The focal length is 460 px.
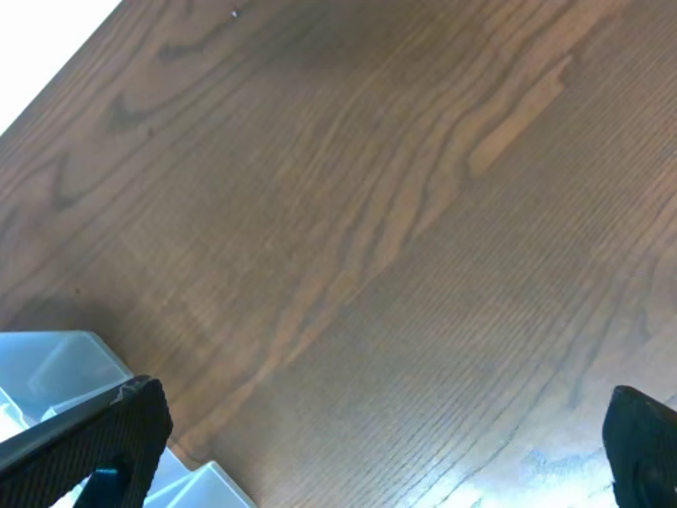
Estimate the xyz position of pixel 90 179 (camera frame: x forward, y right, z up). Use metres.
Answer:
(0.439, -0.225, 0.068)

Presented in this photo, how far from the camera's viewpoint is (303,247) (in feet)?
1.276

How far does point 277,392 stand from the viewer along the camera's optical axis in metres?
0.390

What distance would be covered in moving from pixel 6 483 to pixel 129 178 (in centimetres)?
40.5

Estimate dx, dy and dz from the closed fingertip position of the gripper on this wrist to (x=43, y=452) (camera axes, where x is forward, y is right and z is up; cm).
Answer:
(-2.4, -5.2, 0.5)

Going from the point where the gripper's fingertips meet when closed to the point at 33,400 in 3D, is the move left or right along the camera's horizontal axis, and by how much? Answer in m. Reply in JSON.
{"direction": "left", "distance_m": 0.213}

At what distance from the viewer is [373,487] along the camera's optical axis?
1.207ft

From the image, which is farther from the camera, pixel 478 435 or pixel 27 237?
pixel 27 237

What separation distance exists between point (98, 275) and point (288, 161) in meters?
0.204

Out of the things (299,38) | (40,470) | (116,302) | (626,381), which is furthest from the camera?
(116,302)

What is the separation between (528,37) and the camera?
35.1cm

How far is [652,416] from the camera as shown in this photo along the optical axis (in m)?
0.073

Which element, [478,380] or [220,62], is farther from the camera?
[220,62]

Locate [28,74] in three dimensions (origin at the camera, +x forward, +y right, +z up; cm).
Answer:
(42.5, -27.1, 15.9)

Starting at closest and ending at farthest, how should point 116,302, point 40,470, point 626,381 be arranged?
1. point 40,470
2. point 626,381
3. point 116,302

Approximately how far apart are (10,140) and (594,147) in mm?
524

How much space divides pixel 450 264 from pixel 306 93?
0.189 metres

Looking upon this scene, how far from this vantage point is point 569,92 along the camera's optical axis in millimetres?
342

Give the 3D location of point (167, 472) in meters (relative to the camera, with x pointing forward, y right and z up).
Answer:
(0.402, -0.144, -0.185)

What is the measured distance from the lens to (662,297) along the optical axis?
0.321 meters

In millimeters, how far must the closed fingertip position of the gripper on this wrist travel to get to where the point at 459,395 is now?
285

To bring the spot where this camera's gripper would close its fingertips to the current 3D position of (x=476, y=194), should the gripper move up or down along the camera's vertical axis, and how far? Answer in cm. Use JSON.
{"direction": "up", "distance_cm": 8.2}

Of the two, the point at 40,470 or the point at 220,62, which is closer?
the point at 40,470

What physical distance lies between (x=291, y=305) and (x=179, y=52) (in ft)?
0.816

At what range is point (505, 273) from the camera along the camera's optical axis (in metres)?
0.349

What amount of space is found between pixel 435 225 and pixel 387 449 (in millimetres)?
185

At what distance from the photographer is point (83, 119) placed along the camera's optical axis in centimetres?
44.3
